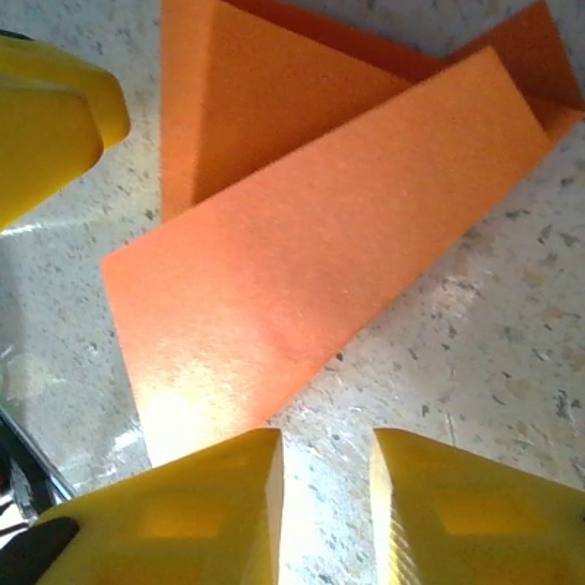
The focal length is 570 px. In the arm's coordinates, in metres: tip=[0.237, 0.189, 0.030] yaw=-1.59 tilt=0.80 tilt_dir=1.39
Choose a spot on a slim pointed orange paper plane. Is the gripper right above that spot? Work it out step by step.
Slim pointed orange paper plane: at (334, 154)
Spot straight below the gripper: (413, 397)
Offset right in the image ≈ -0.006 m
Offset up in the image ≈ 0.048 m
Image right, in the arm's axes = (cos(yaw), sin(yaw)) = (cos(-1.59), sin(-1.59)) = (-0.019, -1.000)
Image up, in the arm's axes = (-sin(yaw), cos(yaw)) = (1.000, -0.019)
Move = offset right × image right + offset up × image up = -0.006 × (-0.019, -1.000) + 0.048 × (1.000, -0.019) = (0.048, 0.005) m
Target = tip + move = (0.237, 0.189) + (0.048, 0.005) = (0.285, 0.194) m
Distance to move = √(0.048² + 0.005²) = 0.048 m
Lined up (within 0.02 m)? 0.048 ≥ 0.02, so no
